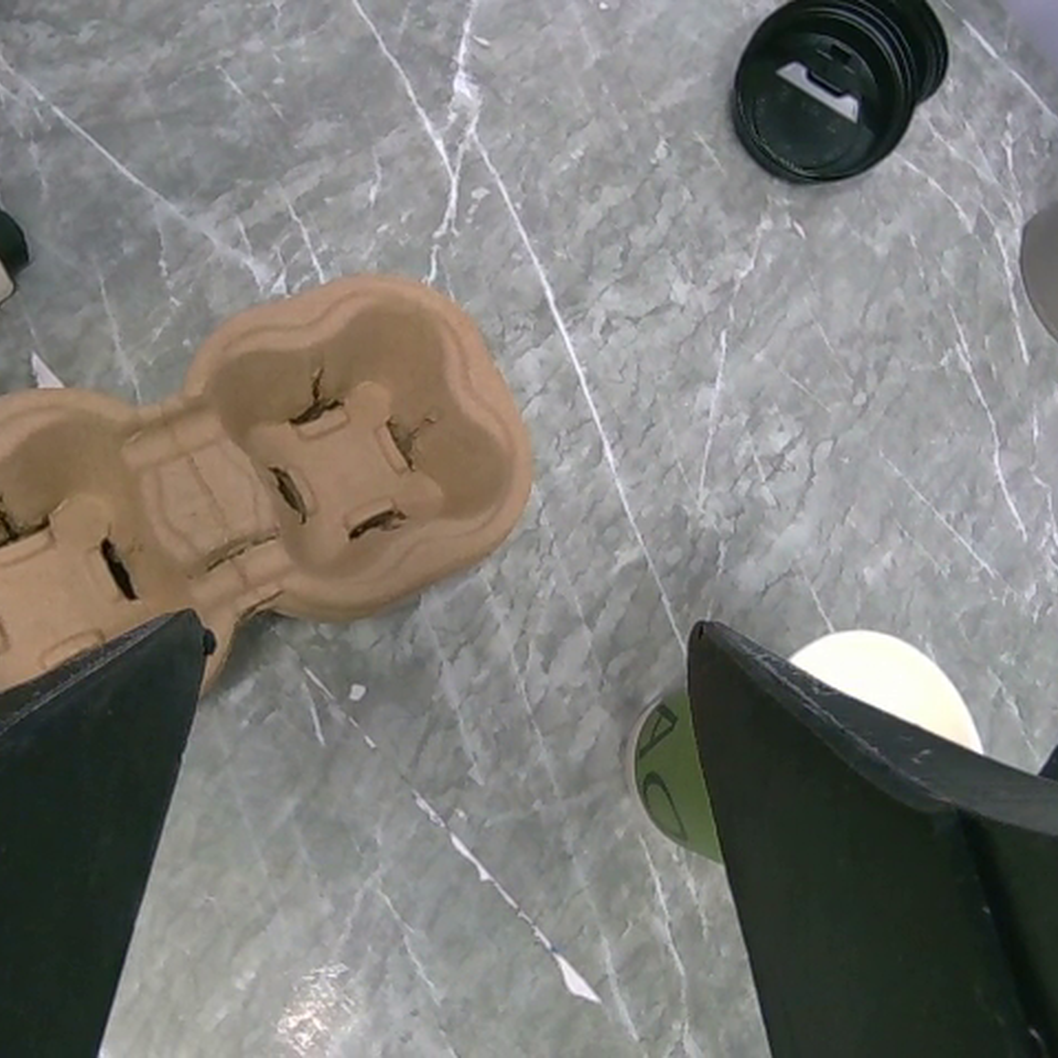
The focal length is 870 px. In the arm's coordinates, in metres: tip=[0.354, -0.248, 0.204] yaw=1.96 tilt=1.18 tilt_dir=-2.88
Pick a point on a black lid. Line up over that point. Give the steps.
Black lid: at (834, 78)
Spot straight below the gripper: (313, 715)
Error right in the image ≈ 0.244 m
Error up in the image ≈ 0.331 m
Image right, in the arm's axes = (cos(yaw), sin(yaw)) = (cos(1.96), sin(1.96)) = (-0.379, 0.925)
Image up, in the arm's axes = (-sin(yaw), cos(yaw)) = (-0.925, -0.379)
Move = error right × image right + error up × image up = 0.244 × (-0.379, 0.925) + 0.331 × (-0.925, -0.379) = (-0.399, 0.100) m
Goal = tip + move = (0.354, -0.248) + (-0.399, 0.100) = (-0.045, -0.148) m
Distance to move = √((-0.399)² + 0.100²) = 0.411 m
Already lined up (within 0.02 m)? 0.411 ≥ 0.02, so no
